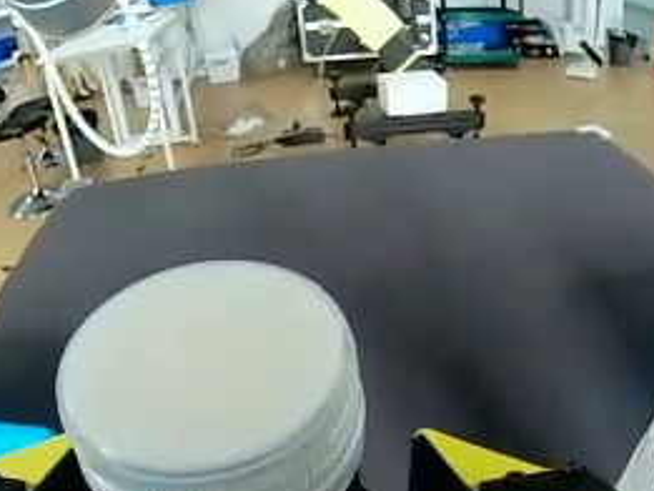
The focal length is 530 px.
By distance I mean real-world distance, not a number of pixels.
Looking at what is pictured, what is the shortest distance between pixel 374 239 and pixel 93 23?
1.039 ft

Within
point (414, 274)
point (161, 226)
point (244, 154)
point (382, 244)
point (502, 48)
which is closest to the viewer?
point (414, 274)

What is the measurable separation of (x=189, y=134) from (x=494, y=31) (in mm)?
2437

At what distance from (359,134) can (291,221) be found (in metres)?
1.995

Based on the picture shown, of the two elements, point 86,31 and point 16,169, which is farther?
point 16,169

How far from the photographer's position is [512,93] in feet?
9.943

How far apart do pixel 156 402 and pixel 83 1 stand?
42.1 cm

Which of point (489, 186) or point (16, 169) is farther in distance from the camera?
point (16, 169)

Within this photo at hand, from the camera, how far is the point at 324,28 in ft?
10.730

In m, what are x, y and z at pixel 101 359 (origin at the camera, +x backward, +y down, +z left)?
(-0.076, 0.018, 0.035)

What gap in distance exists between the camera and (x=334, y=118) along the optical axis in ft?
9.404

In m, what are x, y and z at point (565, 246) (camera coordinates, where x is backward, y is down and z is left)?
(-0.418, 0.000, -0.202)

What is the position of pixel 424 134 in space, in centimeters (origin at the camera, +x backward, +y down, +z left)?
(-243.6, -52.3, -46.4)

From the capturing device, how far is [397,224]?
0.466 m

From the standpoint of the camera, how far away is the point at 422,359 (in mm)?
329

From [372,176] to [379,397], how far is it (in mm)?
288

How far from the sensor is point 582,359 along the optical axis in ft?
1.025

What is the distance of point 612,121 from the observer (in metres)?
2.622

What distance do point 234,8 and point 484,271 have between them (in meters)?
3.899

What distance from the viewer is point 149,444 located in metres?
0.065

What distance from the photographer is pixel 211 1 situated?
368.4cm

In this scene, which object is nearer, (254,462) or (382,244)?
(254,462)

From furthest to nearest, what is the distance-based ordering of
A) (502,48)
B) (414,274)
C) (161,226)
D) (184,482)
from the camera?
(502,48) → (161,226) → (414,274) → (184,482)
